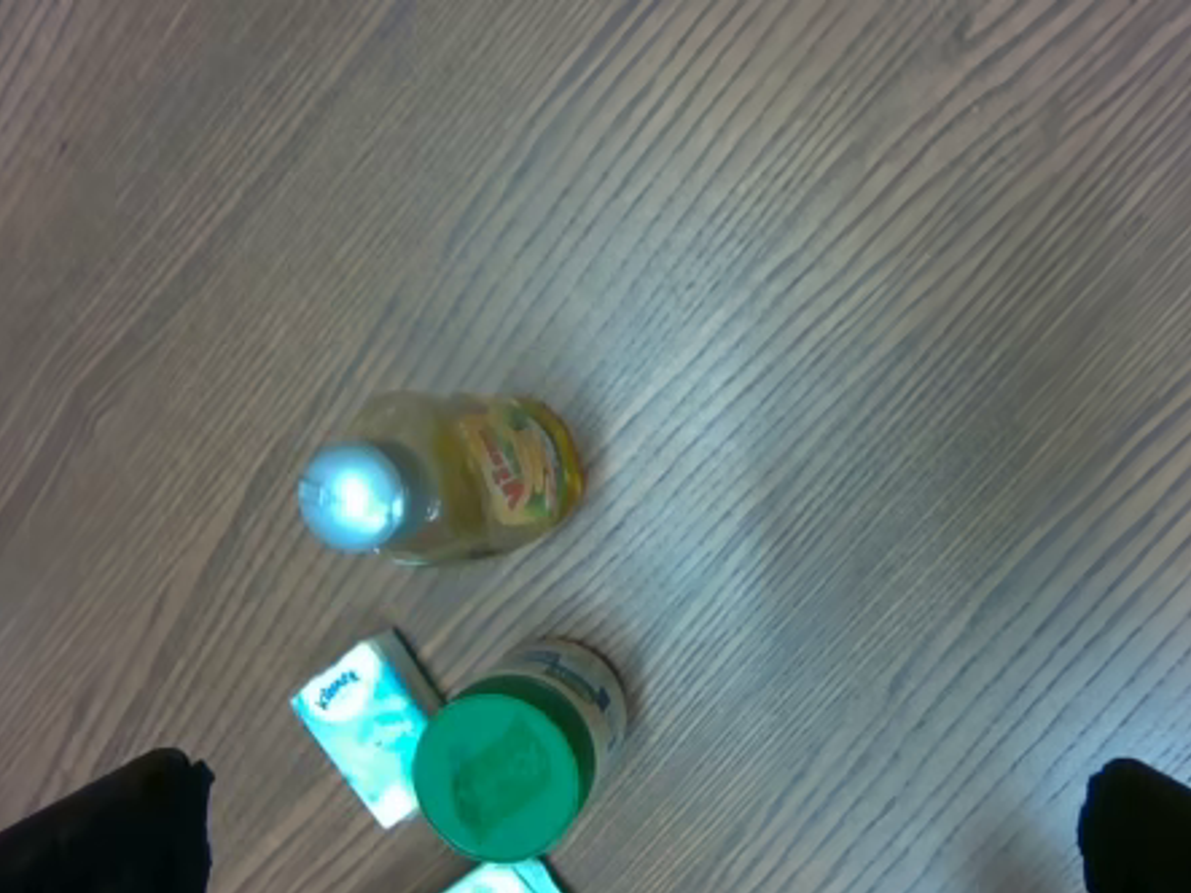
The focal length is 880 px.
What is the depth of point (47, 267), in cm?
43.5
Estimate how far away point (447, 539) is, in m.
0.279
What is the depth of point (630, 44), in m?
0.380
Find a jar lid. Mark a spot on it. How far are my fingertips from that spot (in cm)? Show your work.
Where the fingertips would meet: pixel (665, 800), depth ≈ 9.5 cm
Jar lid: pixel (498, 781), depth ≈ 32.5 cm
Forward = object depth − fingertip depth = 32.5 − 9.5 = 23.0 cm
Right of the fingertips ≈ -6.3 cm
Down from the fingertips ≈ 7.7 cm
Total distance = √(forward² + right² + down²) = √(23.0² + (-6.3)² + 7.7²) = 25.1 cm
